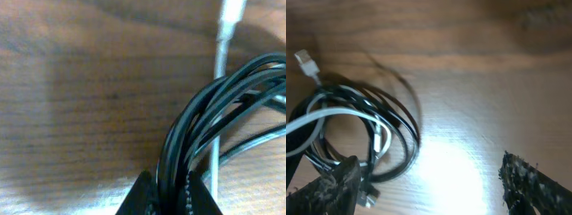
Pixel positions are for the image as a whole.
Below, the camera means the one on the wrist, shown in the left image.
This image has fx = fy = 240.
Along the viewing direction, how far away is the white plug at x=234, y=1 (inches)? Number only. 3.8
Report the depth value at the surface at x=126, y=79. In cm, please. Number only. 9.7
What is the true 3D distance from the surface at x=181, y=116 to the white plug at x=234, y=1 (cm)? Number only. 5.5
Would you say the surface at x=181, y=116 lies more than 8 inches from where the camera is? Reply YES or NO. NO
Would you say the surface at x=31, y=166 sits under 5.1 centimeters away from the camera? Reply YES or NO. NO
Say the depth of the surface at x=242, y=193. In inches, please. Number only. 4.2
